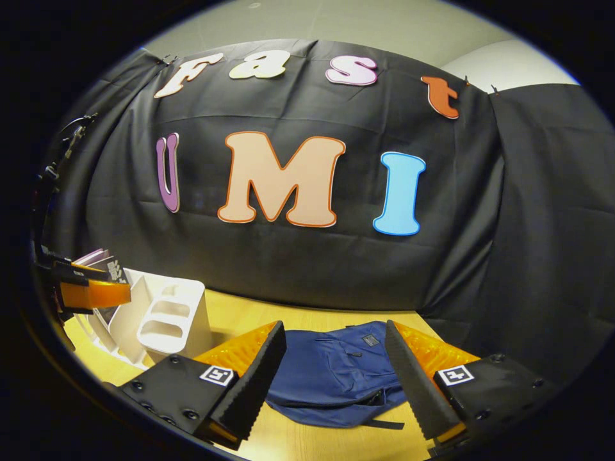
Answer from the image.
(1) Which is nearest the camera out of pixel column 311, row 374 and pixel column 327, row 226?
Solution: pixel column 311, row 374
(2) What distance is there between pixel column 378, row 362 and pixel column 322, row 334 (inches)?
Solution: 6.2 inches
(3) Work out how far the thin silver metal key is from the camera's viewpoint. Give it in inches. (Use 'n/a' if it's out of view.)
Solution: n/a
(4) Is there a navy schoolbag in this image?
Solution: yes
